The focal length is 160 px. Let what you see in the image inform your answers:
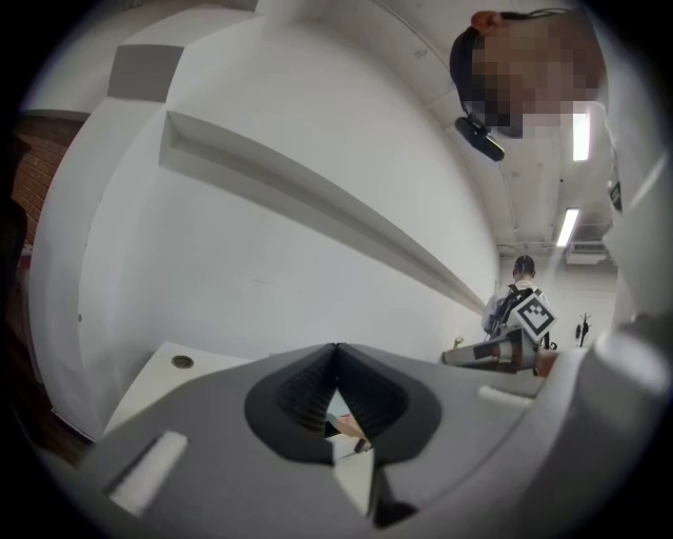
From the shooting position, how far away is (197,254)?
46.2 centimetres

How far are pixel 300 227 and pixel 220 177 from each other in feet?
1.259

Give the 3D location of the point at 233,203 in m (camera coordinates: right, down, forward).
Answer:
(-0.397, -0.247, 0.516)

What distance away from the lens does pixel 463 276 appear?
119.1 cm

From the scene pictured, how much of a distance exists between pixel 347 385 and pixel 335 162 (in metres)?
0.659

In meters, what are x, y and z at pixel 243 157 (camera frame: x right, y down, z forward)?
(-0.369, -0.433, 0.488)

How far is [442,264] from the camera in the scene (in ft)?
3.260

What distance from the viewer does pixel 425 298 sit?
115.6 centimetres

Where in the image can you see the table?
(158, 384)

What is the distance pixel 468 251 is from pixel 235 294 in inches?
70.06

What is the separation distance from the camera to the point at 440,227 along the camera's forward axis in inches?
36.63

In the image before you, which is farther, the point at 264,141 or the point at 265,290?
the point at 265,290

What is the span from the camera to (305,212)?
2.164 feet

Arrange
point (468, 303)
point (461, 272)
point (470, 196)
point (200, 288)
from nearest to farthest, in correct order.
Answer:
point (200, 288) → point (461, 272) → point (470, 196) → point (468, 303)

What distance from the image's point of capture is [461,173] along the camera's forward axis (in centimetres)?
119.9

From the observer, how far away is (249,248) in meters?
0.559

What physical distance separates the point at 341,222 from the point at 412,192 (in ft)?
1.438

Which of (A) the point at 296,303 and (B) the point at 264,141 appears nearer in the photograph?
(B) the point at 264,141
